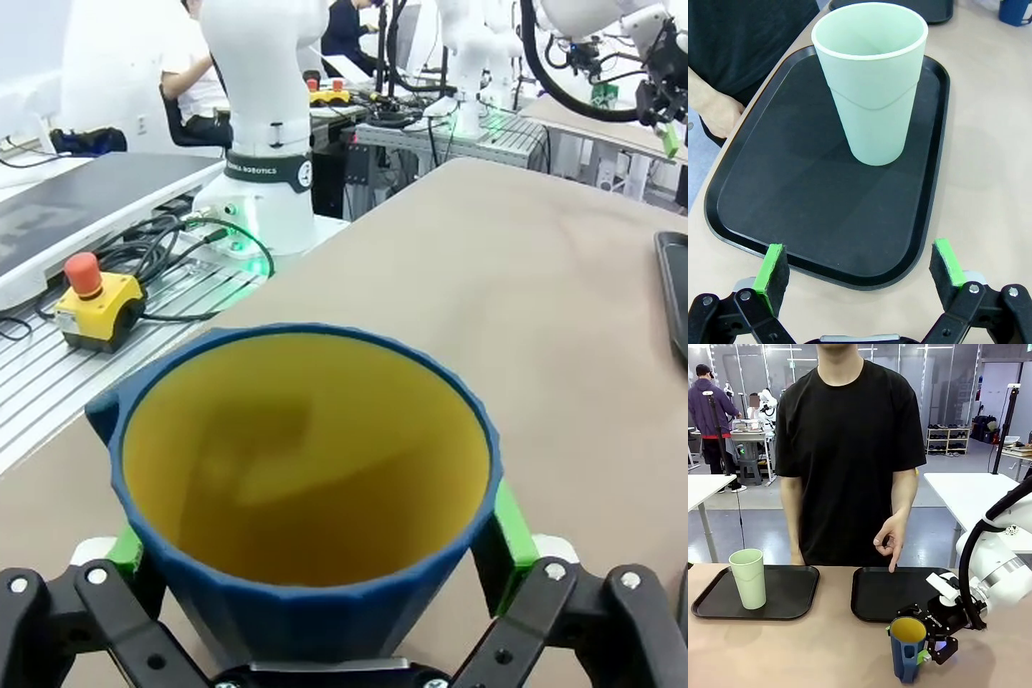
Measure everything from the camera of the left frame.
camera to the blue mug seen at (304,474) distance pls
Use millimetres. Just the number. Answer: 149
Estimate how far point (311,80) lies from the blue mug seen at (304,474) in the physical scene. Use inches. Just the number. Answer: 76
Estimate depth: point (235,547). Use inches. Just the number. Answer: 6
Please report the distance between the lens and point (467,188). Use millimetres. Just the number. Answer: 630
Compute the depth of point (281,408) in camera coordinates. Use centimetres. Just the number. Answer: 14
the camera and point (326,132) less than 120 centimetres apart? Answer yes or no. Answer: no
